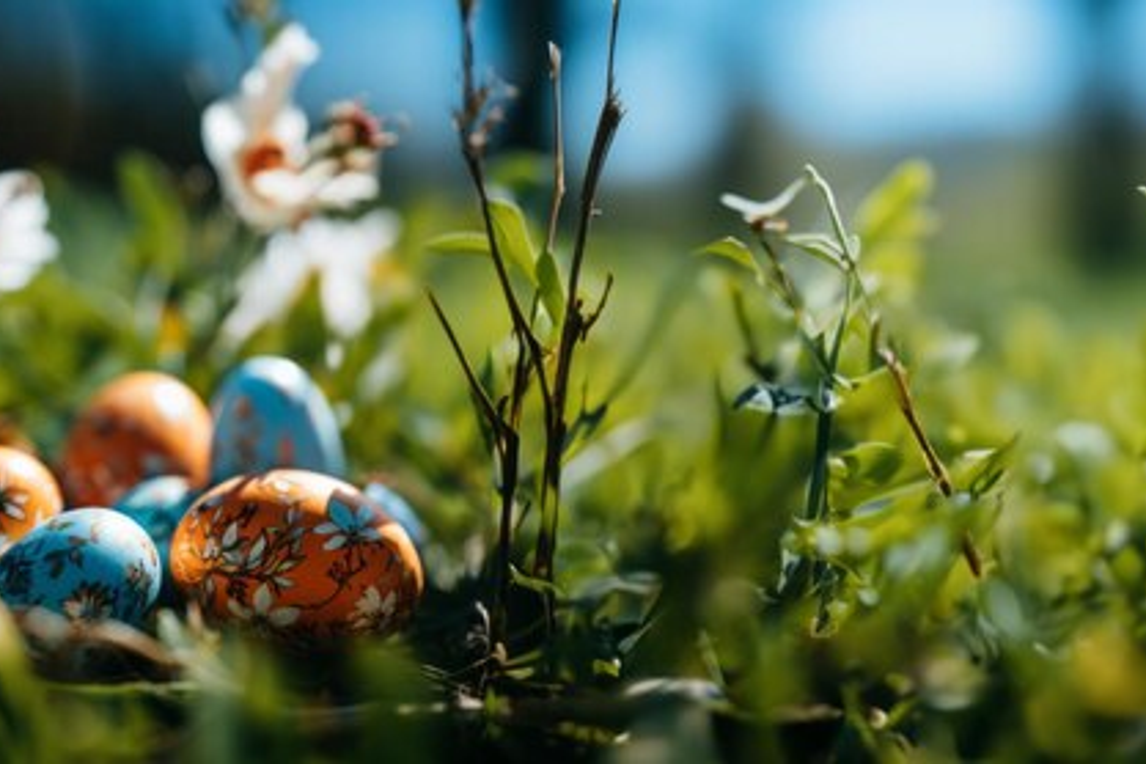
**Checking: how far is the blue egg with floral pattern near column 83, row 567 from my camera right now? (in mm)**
Looks like 379 mm.

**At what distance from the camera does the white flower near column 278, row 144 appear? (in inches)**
Roughly 21.4 in.

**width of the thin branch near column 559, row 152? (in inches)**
Approximately 0.1 in.

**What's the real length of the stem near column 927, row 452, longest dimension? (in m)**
0.055 m end to end.

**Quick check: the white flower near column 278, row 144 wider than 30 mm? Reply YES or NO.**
YES

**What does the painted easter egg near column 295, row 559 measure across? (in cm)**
3.9 cm wide.

